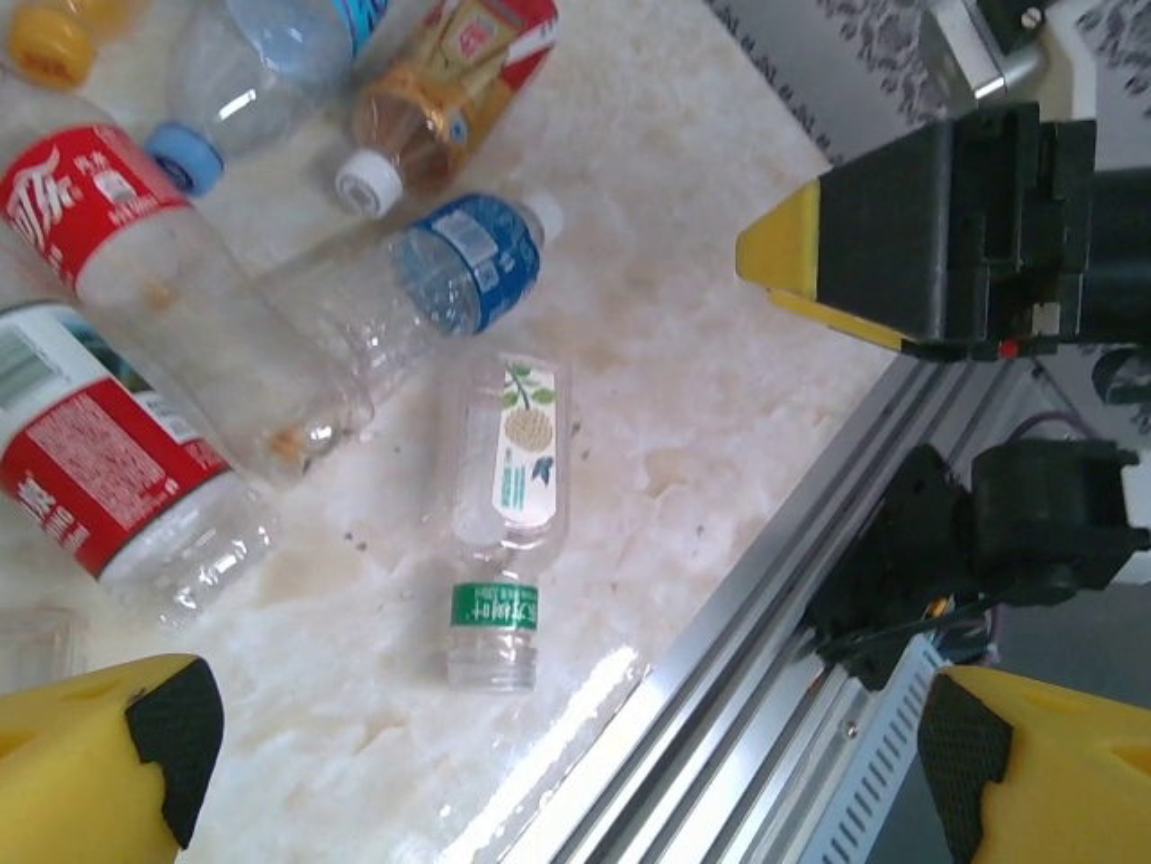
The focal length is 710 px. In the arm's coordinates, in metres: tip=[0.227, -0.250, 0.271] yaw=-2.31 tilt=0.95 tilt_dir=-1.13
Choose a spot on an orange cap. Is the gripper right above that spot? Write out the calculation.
Orange cap: at (49, 44)
Spot straight below the gripper: (294, 718)
Error right in the picture ≈ -0.147 m
Error up in the picture ≈ 0.270 m
Picture right, in the arm's axes = (cos(yaw), sin(yaw)) = (cos(-2.31), sin(-2.31)) = (-0.674, -0.739)
Picture up, in the arm's axes = (-sin(yaw), cos(yaw)) = (0.739, -0.674)
Move = error right × picture right + error up × picture up = -0.147 × (-0.674, -0.739) + 0.270 × (0.739, -0.674) = (0.299, -0.073) m
Target = tip + move = (0.227, -0.250) + (0.299, -0.073) = (0.526, -0.323) m
Distance to move = √(0.299² + (-0.073)²) = 0.308 m
Lined up (within 0.02 m)? 0.308 ≥ 0.02, so no
